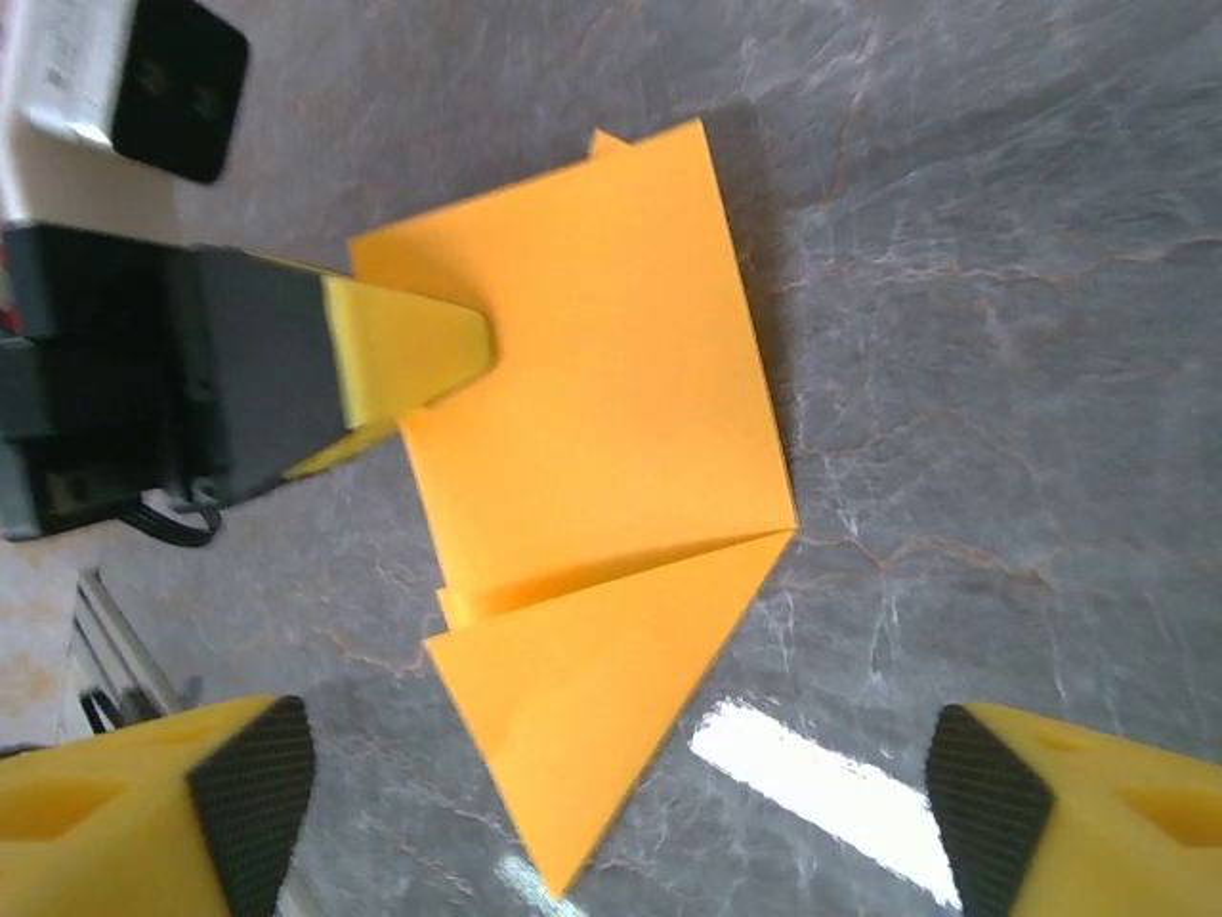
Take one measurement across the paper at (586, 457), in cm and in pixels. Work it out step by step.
Physical size ≈ 14.8 cm
Opposite edges: (531, 180), (647, 761)
Size in pixels = √((647 − 531)² + (761 − 180)²) = 592 px
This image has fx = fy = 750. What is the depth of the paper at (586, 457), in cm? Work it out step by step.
Distance = focal length × physical size / size in pixels = 750 × 14.8 / 592 = 18.8 cm
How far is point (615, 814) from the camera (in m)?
0.20
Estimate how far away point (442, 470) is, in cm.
19.3
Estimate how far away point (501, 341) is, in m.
0.19
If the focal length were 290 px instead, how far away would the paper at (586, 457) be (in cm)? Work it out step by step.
Distance = focal length × physical size / size in pixels = 290 × 14.8 / 592 = 7.2 cm
